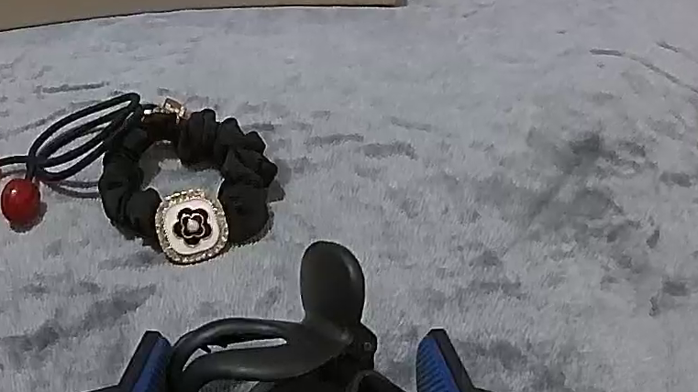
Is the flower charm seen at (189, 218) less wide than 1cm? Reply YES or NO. NO
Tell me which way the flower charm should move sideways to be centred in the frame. Right
